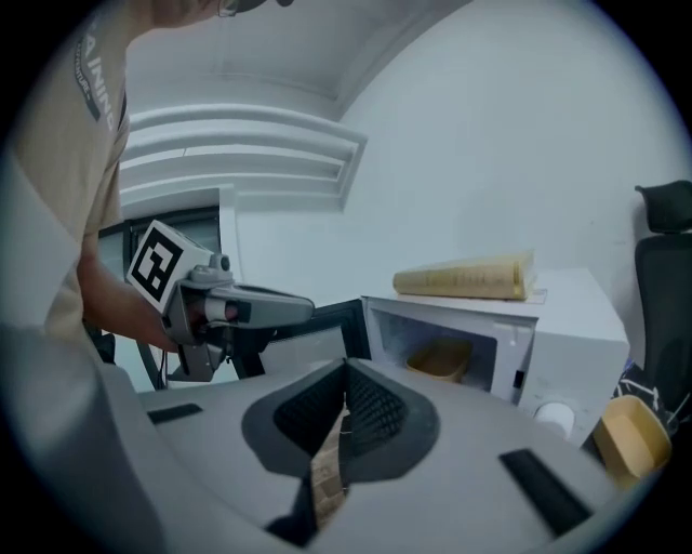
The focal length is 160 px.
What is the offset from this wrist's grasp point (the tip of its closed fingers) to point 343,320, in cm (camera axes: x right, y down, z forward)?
(-0.5, 5.6, 28.8)

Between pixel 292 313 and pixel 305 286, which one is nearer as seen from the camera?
pixel 292 313

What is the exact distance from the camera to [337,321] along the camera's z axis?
392mm

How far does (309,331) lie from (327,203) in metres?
1.291

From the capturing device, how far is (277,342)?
363 mm

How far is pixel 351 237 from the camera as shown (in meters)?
1.400

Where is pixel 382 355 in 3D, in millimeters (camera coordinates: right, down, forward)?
(90, 209, 403)

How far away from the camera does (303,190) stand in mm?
1295

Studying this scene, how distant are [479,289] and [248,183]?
1.509 meters

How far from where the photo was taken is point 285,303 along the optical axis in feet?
0.515

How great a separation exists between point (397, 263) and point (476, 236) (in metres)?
0.496

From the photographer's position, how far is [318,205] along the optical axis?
4.440 feet

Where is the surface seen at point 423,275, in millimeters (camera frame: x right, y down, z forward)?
(121, -2, 249)

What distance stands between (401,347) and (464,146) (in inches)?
35.42

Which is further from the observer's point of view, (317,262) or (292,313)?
(317,262)

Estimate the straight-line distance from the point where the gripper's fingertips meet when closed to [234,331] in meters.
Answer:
0.146

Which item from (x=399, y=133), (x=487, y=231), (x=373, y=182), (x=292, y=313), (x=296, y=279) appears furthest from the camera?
(x=296, y=279)

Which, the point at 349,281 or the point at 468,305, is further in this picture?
the point at 349,281

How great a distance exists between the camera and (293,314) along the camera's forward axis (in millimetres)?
161

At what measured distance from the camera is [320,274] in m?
1.321

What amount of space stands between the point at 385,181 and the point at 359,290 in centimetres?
88.7

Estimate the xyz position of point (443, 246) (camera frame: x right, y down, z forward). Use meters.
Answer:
(0.483, -0.155, 0.747)

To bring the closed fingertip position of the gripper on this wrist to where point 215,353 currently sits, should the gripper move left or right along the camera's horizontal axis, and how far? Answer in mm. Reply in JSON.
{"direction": "left", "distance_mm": 135}

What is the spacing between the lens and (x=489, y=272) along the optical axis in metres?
0.154

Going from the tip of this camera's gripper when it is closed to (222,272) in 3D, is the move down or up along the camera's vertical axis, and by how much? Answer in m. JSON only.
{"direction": "up", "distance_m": 0.059}

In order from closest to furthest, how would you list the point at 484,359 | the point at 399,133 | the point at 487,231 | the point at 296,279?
1. the point at 484,359
2. the point at 487,231
3. the point at 399,133
4. the point at 296,279

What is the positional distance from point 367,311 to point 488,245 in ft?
2.045
